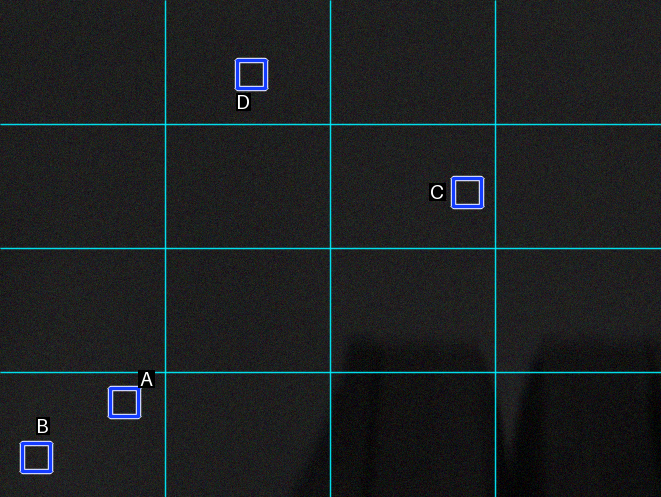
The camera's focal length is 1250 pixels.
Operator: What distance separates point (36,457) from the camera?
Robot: 5.4 feet.
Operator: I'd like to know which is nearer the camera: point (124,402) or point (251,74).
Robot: Point (124,402).
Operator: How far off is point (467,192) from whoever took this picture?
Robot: 7.3 feet.
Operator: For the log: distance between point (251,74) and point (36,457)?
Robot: 4.4 feet.
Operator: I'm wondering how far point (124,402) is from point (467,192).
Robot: 2.5 feet.
